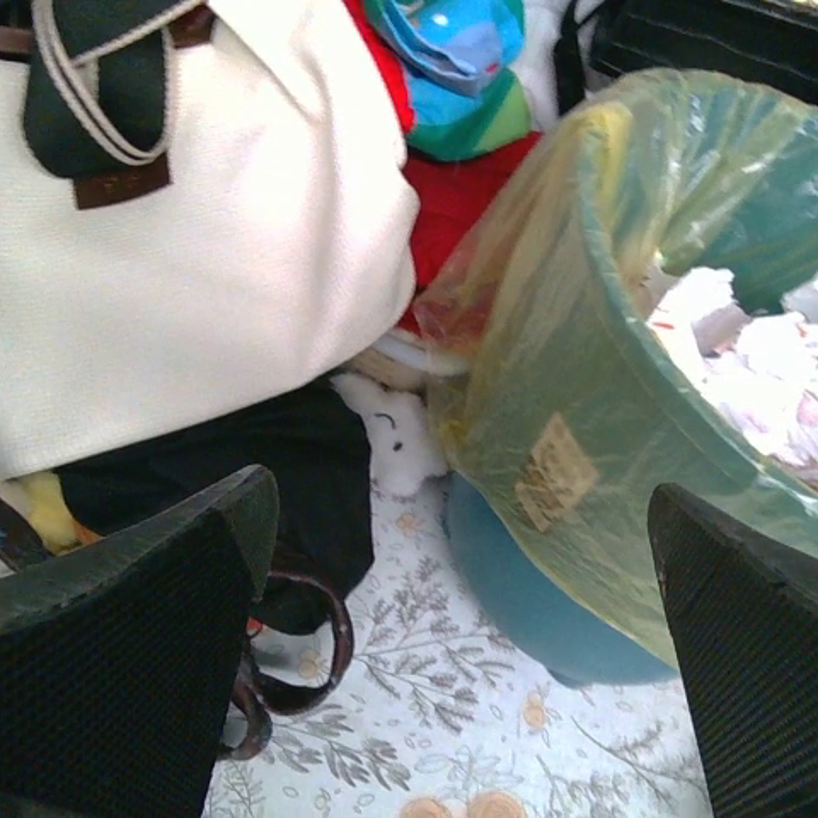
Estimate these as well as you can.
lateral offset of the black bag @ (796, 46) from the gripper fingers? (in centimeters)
About 20.8 centimeters to the right.

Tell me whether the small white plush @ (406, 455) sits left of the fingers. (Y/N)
Y

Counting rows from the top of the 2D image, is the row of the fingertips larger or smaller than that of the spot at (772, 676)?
The row number is smaller for the fingertips.

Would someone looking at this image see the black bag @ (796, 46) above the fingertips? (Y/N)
Y.

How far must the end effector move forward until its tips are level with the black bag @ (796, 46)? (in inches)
The black bag @ (796, 46) is 14.8 inches ahead.

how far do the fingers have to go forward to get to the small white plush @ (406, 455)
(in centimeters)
Around 17.3 centimeters forward.

